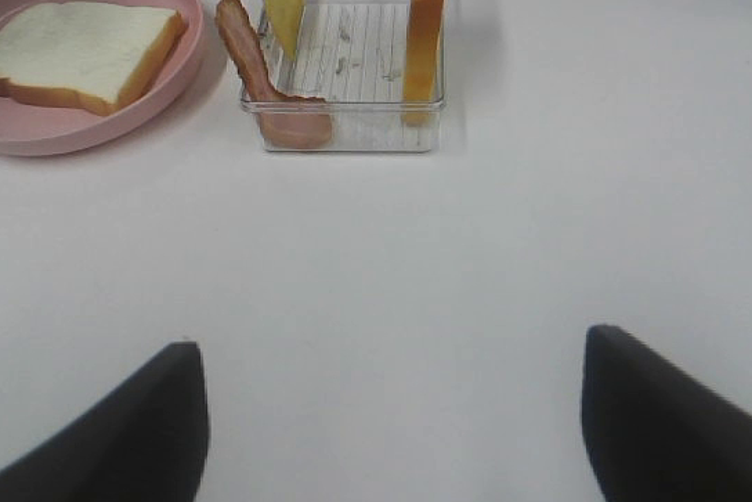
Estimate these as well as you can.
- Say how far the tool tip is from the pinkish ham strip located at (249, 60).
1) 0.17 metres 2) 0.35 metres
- 2)
